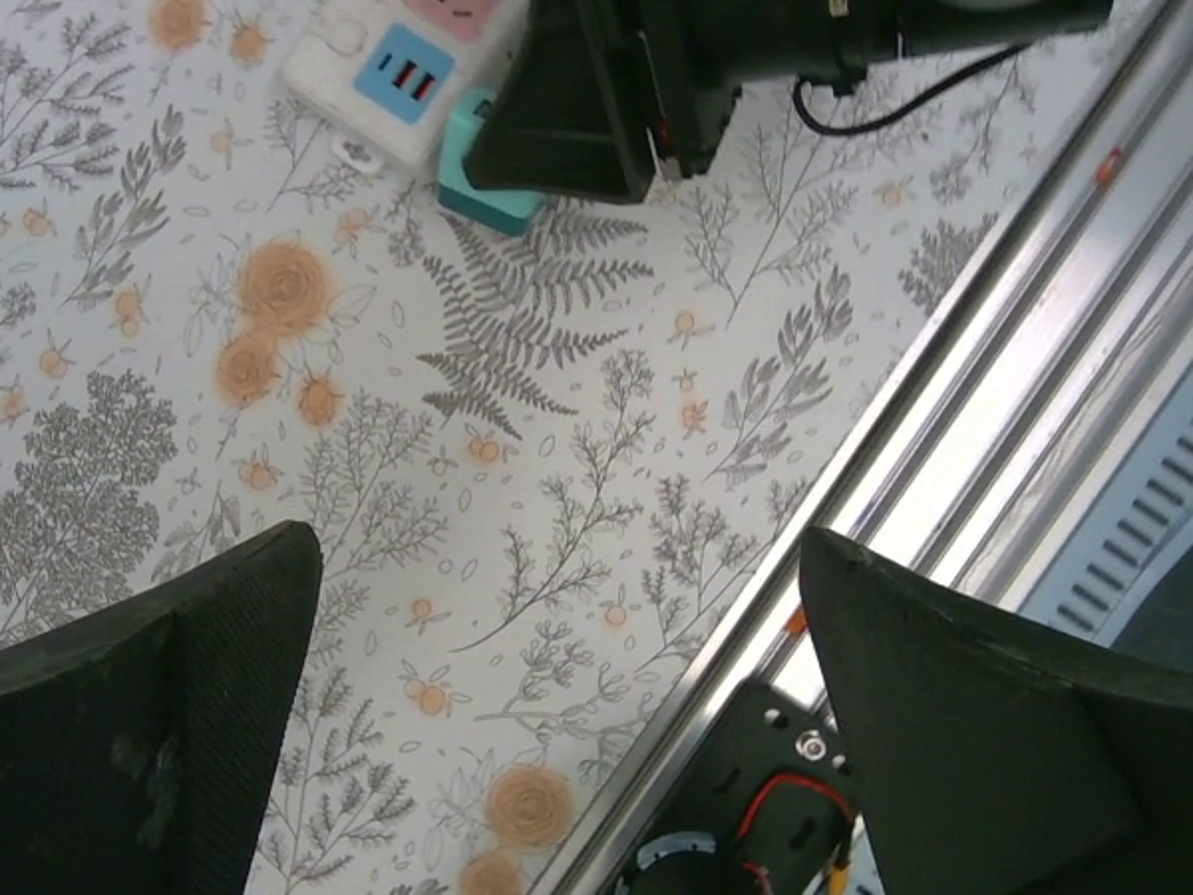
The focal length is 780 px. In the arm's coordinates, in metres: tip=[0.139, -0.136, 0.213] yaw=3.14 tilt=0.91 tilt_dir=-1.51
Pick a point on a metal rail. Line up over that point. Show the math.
Metal rail: at (1034, 382)
Where the gripper would land: (596, 499)
Error right in the image ≈ 0.194 m
Error up in the image ≈ 0.052 m
Image right, in the arm's axes = (cos(yaw), sin(yaw)) = (cos(3.14), sin(3.14)) = (-1.000, 0.002)
Image up, in the arm's axes = (-sin(yaw), cos(yaw)) = (-0.002, -1.000)
Move = error right × image right + error up × image up = 0.194 × (-1.000, 0.002) + 0.052 × (-0.002, -1.000) = (-0.194, -0.052) m
Goal = tip + move = (0.139, -0.136) + (-0.194, -0.052) = (-0.055, -0.188) m
Distance to move = √((-0.194)² + (-0.052)²) = 0.201 m
Lined up to begin with (within 0.02 m)? 0.201 ≥ 0.02, so no
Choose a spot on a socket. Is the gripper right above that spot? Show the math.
Socket: at (408, 54)
Where the gripper would land: (596, 499)
Error right in the image ≈ -0.078 m
Error up in the image ≈ 0.193 m
Image right, in the arm's axes = (cos(yaw), sin(yaw)) = (cos(3.14), sin(3.14)) = (-1.000, 0.002)
Image up, in the arm's axes = (-sin(yaw), cos(yaw)) = (-0.002, -1.000)
Move = error right × image right + error up × image up = -0.078 × (-1.000, 0.002) + 0.193 × (-0.002, -1.000) = (0.078, -0.193) m
Goal = tip + move = (0.139, -0.136) + (0.078, -0.193) = (0.217, -0.329) m
Distance to move = √(0.078² + (-0.193)²) = 0.208 m
Lined up (within 0.02 m)? 0.208 ≥ 0.02, so no
